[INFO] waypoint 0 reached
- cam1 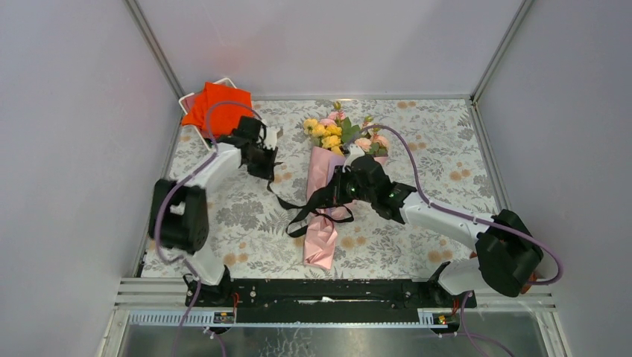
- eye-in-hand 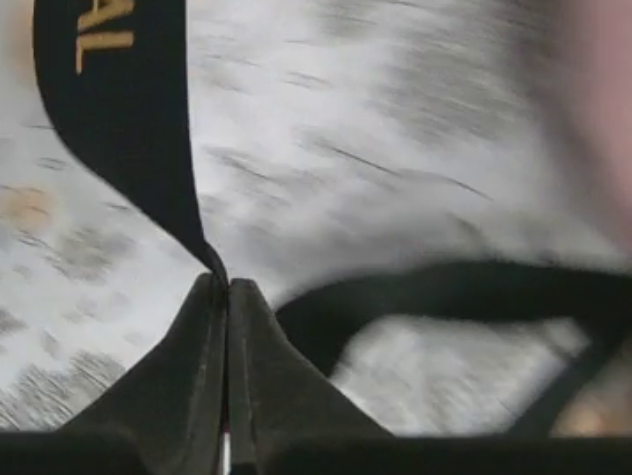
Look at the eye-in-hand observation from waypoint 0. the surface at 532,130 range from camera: 24 cm
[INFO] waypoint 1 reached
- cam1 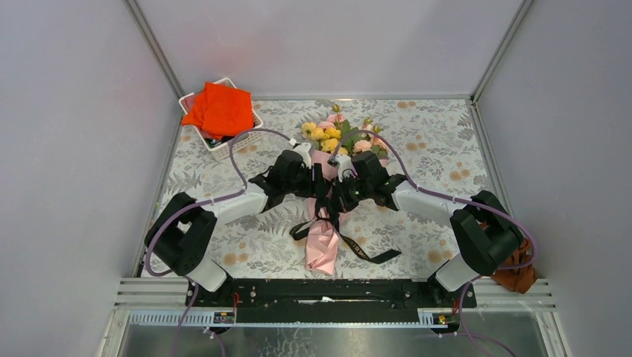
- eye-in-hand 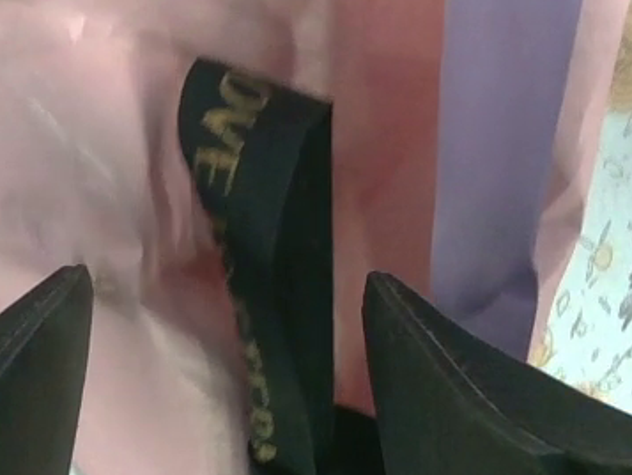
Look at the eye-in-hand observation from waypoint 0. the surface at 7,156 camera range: 19 cm
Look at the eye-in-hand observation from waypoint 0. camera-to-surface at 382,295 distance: 25 cm
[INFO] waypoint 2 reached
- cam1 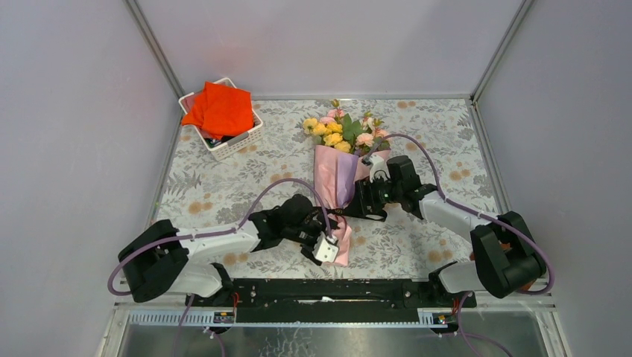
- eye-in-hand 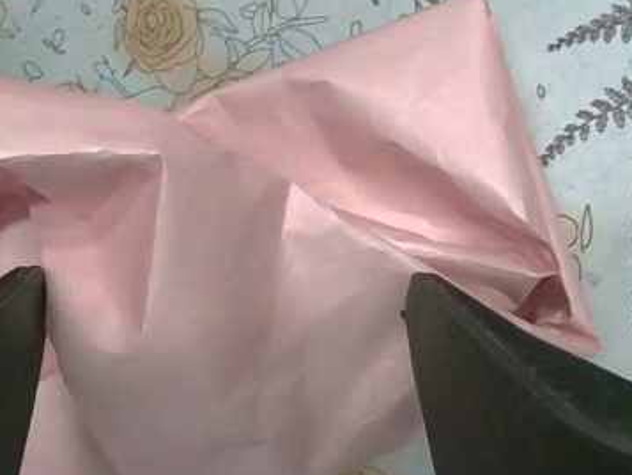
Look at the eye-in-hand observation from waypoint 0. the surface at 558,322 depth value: 28 cm
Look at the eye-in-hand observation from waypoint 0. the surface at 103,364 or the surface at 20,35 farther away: the surface at 103,364
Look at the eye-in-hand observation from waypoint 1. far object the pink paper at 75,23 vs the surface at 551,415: the pink paper at 75,23
